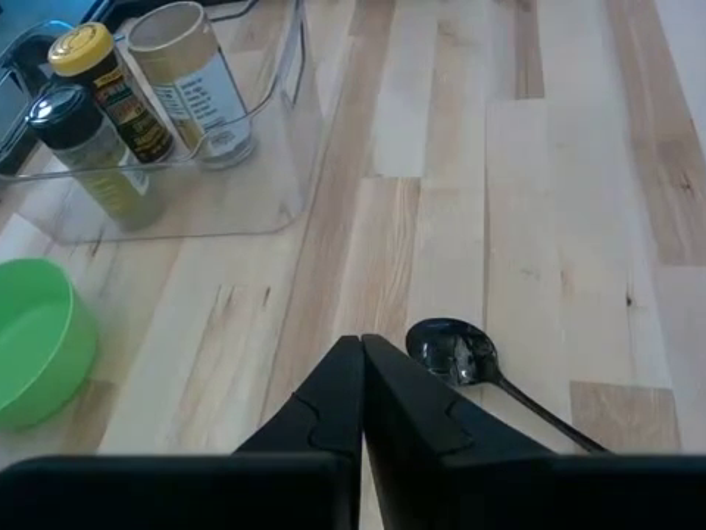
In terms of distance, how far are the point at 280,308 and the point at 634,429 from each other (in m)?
0.204

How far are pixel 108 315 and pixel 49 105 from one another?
147 millimetres

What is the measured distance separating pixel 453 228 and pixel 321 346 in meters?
0.117

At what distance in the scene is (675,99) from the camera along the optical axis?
0.349 metres

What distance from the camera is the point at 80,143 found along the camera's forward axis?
305 millimetres

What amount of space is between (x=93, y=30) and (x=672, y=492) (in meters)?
0.419

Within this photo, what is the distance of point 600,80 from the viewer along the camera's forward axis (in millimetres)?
374

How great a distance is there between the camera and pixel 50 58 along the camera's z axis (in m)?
0.332

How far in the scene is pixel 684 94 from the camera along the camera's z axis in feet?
1.150

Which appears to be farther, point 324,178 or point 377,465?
point 324,178

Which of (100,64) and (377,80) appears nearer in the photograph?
(100,64)

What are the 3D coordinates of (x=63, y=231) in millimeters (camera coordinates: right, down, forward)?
(-231, -26, 365)

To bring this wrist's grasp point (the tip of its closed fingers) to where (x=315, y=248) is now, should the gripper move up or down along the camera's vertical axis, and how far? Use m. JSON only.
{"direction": "up", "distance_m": 0.032}

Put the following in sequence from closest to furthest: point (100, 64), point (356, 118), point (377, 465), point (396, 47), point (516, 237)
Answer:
point (377, 465) < point (516, 237) < point (100, 64) < point (356, 118) < point (396, 47)

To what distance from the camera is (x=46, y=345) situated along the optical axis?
1.060ft

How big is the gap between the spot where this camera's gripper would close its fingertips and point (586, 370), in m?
0.190

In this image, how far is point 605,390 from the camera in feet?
0.813

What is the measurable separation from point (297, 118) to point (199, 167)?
78 mm

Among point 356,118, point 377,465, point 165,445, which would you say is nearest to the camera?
point 377,465

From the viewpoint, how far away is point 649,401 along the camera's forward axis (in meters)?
0.242

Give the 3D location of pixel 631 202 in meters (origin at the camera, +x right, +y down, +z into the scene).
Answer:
(0.174, -0.039, 0.308)

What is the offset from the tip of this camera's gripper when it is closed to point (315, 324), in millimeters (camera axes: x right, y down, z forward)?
(-27, 17, 188)

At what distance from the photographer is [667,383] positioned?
0.245 meters

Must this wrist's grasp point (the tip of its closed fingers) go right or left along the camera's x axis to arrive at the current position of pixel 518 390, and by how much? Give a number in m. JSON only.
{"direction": "right", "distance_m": 0.081}

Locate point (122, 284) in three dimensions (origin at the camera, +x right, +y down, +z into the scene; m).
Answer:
(-0.173, 0.015, 0.346)

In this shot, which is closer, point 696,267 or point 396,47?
point 696,267

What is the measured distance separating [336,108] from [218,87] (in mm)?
111
